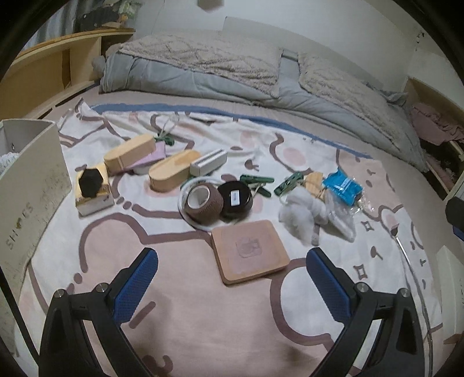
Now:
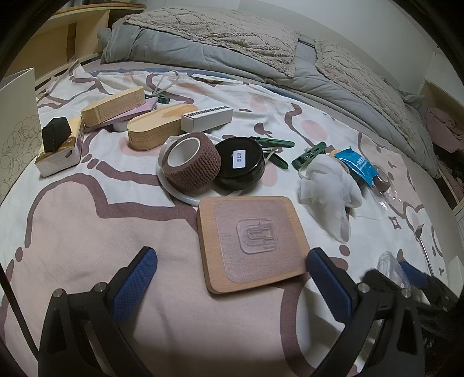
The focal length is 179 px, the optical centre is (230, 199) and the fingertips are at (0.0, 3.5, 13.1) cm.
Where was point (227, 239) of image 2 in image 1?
[231, 251]
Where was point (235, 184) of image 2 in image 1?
[233, 215]
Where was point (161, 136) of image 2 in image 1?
[175, 179]
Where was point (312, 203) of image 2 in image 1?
[288, 222]
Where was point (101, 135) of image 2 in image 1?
[126, 179]
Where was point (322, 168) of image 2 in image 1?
[295, 199]
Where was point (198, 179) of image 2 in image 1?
[210, 214]
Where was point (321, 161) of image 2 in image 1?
[295, 193]
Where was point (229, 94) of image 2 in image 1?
[222, 132]
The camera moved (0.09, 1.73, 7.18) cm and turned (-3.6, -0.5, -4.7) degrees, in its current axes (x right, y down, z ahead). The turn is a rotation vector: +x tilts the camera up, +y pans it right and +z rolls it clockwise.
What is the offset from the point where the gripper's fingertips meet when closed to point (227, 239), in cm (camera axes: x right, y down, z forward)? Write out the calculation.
In image 1: (231, 251)
Lens distortion: small
Without the rotation = (231, 251) rotated by (3.6, 0.5, 4.7) degrees = (229, 239)
Disparity in x = 229 - 227 = 2 px, too small to triangulate
Depth by eye ~ 10.3 cm
Right of the camera = (x - centre x) * depth / focal length = (227 - 230) * 10.3 / 179 = -0.2 cm
Down from the camera = (y - centre y) * depth / focal length = (239 - 199) * 10.3 / 179 = 2.3 cm
From the fingertips = (right, down, depth) - fingertips = (-0.2, 2.3, 10.3) - (0.0, 3.5, 13.1) = (-0.2, -1.2, -2.8) cm
If I closed now, would that point be between the fingertips? maybe
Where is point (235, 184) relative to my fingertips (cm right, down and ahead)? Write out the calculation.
In image 1: (233, 215)
Lens distortion: small
Without the rotation = (233, 215) rotated by (3.6, 0.5, 4.7) degrees = (234, 204)
Disparity in y = 204 - 184 = 20 px
Pixels from centre = 204 - 199 = 5 px
Depth = (focal length * move down - pixels from centre * move ahead) / disparity = (179 * 1.73 - 5 * 7.18) / 20 = (309.67 - 35.9) / 20 = 273.77 / 20 = 13.7 cm
Right of the camera = (x - centre x) * depth / focal length = (235 - 230) * 13.7 / 179 = 0.4 cm
Down from the camera = (y - centre y) * depth / focal length = (184 - 199) * 13.7 / 179 = -1.1 cm
From the fingertips = (right, down, depth) - fingertips = (0.4, -1.1, 13.7) - (0.0, 3.5, 13.1) = (0.4, -4.6, 0.6) cm
If I closed now, would that point be between the fingertips? no
